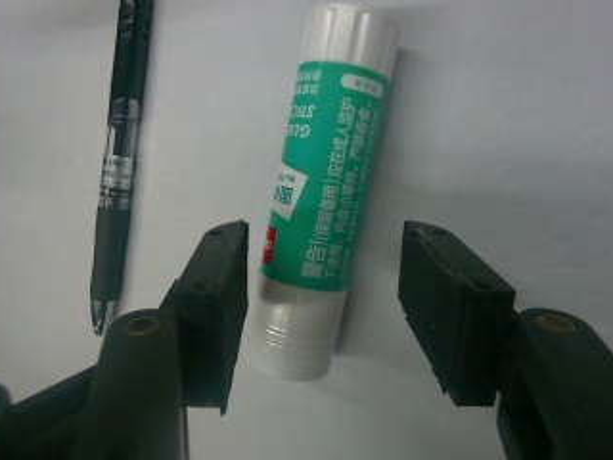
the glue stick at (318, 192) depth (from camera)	10.5 cm
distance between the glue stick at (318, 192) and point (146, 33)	10.9 cm
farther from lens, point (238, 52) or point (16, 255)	Point (16, 255)
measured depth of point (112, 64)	17.2 cm
